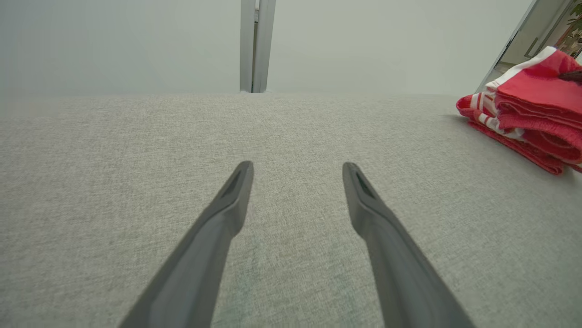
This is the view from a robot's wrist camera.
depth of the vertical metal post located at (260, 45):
564 millimetres
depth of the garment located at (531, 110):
256 millimetres
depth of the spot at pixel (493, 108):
292 millimetres
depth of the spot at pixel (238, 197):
83 millimetres
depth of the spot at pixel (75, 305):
97 millimetres
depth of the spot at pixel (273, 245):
135 millimetres
